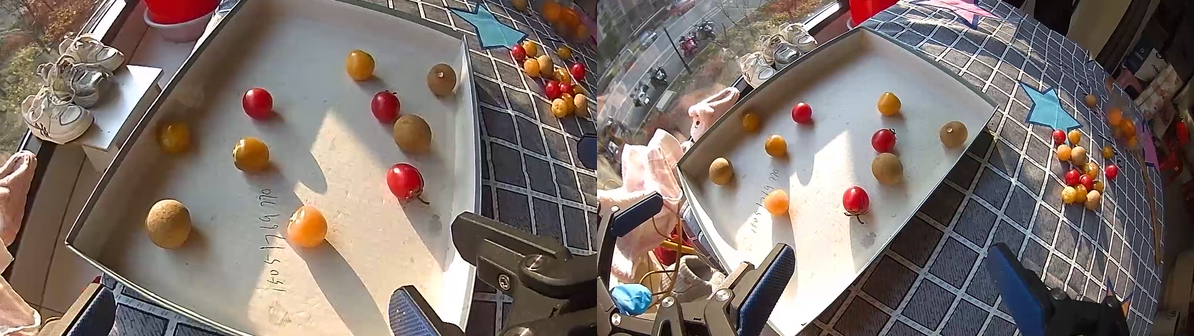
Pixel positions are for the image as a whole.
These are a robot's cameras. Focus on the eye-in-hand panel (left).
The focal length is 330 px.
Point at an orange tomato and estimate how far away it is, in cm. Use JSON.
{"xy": [307, 226], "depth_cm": 17.1}
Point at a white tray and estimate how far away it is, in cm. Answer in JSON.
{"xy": [468, 124], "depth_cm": 19.5}
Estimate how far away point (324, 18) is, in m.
0.286
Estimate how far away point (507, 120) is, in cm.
22.4
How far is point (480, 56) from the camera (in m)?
0.268
